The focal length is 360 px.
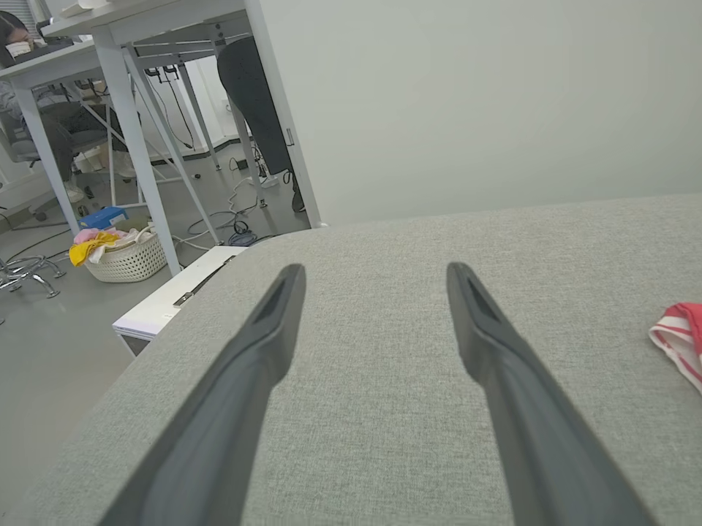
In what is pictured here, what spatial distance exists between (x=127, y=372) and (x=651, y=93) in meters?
0.801

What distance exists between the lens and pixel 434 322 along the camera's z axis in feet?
0.951

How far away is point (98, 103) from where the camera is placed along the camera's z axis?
2.142 meters

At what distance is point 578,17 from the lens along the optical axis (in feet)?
1.596

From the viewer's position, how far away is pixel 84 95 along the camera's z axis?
212.8cm

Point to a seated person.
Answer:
[3,35]

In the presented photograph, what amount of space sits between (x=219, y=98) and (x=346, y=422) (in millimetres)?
3162

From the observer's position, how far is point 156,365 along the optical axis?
351mm

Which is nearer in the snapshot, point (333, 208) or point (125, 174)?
point (333, 208)

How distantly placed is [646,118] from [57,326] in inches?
69.41

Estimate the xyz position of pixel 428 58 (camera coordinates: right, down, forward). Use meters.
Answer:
(0.128, -0.339, 0.568)

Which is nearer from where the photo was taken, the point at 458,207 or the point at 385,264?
the point at 385,264

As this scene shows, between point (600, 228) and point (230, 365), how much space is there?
0.397 m

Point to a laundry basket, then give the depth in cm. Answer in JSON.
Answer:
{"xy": [121, 256], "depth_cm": 128.2}

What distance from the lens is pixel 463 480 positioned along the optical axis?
19.5 centimetres

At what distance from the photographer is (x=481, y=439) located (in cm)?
20.9

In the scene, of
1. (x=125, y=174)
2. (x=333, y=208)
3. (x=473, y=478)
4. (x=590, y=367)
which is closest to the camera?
(x=473, y=478)

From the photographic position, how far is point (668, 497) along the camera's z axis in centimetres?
16.3

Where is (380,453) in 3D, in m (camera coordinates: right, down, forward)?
(0.018, 0.115, 0.218)
